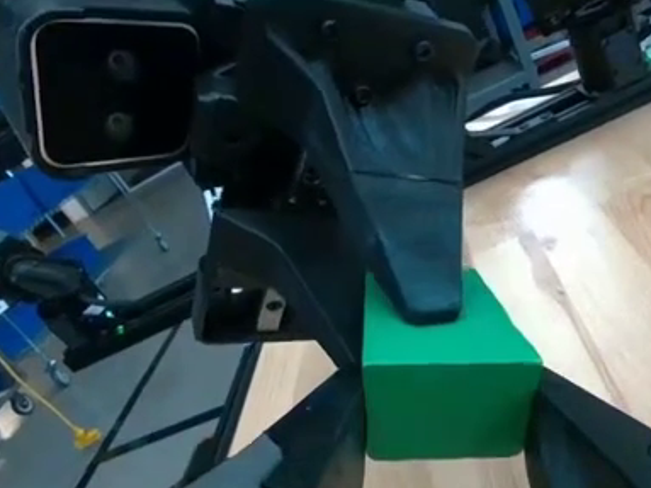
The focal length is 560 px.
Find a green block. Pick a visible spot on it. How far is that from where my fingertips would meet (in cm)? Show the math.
Where the fingertips would meet: at (444, 383), depth ≈ 10.9 cm
Green block: at (449, 374), depth ≈ 9.0 cm
Ahead = object depth − fingertip depth = 9.0 − 10.9 = -1.9 cm
Right of the fingertips ≈ -0.1 cm
Down from the fingertips ≈ -0.5 cm
Distance = √(ahead² + right² + down²) = √((-1.9)² + (-0.1)² + (-0.5)²) = 2.0 cm
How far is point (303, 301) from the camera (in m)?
0.14
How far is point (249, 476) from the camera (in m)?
0.06
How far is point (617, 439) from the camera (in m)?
0.07
